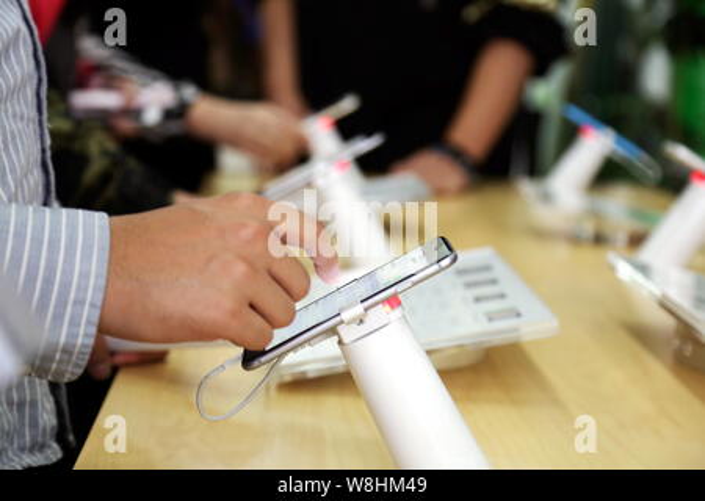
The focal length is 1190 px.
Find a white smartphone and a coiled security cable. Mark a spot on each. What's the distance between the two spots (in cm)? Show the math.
White smartphone: at (354, 295), depth ≈ 63.1 cm
Coiled security cable: at (243, 401), depth ≈ 68.1 cm
Difference in the image plane ≈ 9.0 cm
Depth difference = 68.1 - 63.1 = 5.0 cm
Straight-line distance = sqrt(difference in the image plane^2 + depth difference^2) = sqrt(9.0^2 + 5.0^2) = 10.3 cm
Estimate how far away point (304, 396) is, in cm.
78.9
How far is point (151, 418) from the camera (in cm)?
76.5
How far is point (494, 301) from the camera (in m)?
0.829
